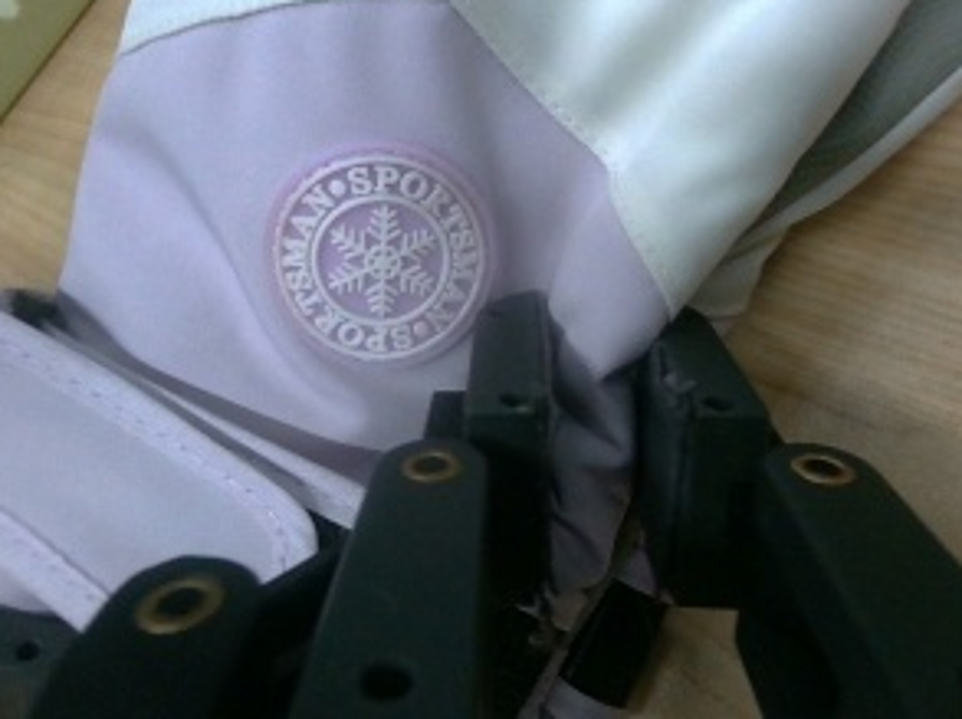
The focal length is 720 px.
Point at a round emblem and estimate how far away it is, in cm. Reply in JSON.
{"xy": [382, 264], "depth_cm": 9.6}
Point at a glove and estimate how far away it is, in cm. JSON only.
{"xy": [435, 119], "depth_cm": 9.2}
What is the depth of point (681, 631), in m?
0.092
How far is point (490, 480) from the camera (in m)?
0.076
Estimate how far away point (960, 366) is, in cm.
11.2
